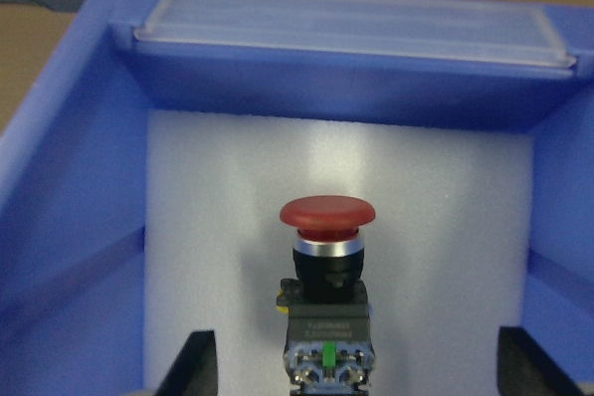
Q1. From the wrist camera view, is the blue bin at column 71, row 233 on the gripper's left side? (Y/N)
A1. Y

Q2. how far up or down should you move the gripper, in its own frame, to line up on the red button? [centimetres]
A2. up 4 cm

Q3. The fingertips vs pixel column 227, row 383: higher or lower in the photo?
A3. higher

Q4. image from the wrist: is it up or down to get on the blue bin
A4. up

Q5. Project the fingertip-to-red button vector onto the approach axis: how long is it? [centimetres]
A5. around 3 cm

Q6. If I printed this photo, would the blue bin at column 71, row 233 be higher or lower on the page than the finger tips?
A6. higher

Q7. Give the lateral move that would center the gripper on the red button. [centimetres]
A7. left 1 cm

